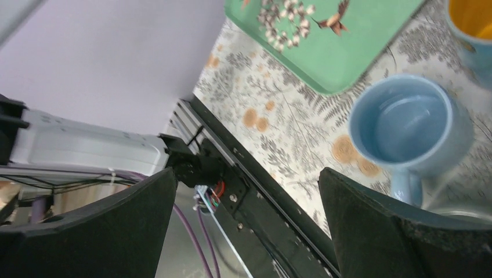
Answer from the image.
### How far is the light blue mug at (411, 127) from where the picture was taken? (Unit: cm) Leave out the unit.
30.0

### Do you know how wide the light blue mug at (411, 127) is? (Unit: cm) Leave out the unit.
11.5

